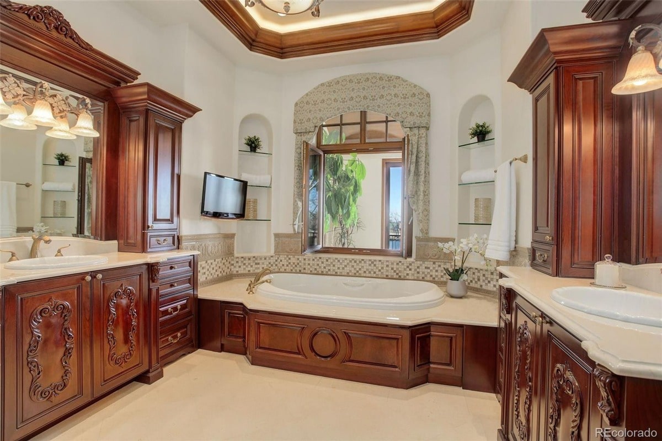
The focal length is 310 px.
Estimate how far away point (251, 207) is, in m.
3.857
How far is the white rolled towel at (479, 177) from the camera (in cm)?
303.1
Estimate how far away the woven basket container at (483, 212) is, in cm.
307.8
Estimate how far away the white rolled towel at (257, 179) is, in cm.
380.5
